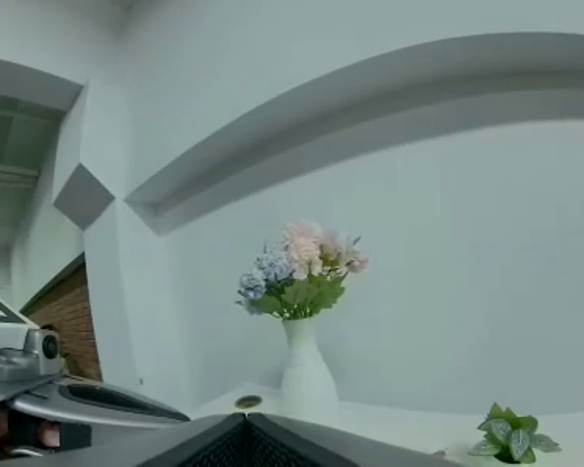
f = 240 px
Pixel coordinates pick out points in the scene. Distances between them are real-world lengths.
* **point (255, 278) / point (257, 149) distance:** 562 mm
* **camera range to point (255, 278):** 301 mm
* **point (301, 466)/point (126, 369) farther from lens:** point (126, 369)
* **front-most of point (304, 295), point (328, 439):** point (328, 439)
